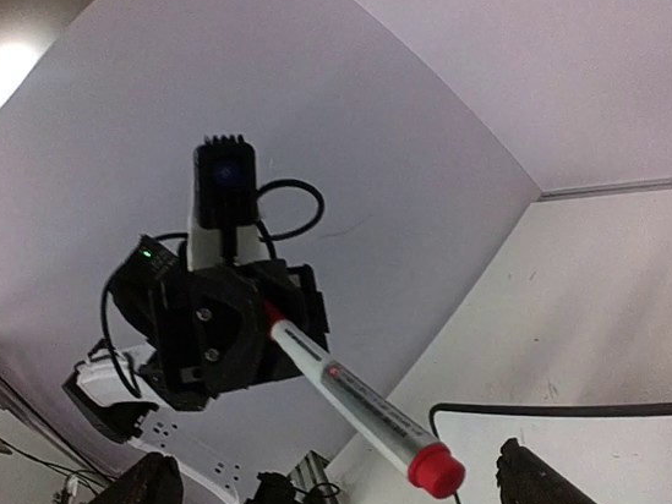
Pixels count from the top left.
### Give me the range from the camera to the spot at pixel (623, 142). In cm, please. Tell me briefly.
The z-distance from the camera to the spot at pixel (623, 142) is 56.7 cm.

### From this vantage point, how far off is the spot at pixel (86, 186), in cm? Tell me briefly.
The spot at pixel (86, 186) has a depth from the camera of 66.6 cm.

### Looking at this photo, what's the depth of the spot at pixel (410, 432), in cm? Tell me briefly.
Along the camera's viewing axis, the spot at pixel (410, 432) is 9.2 cm out.

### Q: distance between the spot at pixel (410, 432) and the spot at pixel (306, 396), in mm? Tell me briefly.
The spot at pixel (410, 432) and the spot at pixel (306, 396) are 712 mm apart.

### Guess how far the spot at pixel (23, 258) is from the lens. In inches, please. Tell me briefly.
The distance from the camera to the spot at pixel (23, 258) is 25.2 in.

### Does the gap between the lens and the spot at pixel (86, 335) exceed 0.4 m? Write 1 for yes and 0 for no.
1

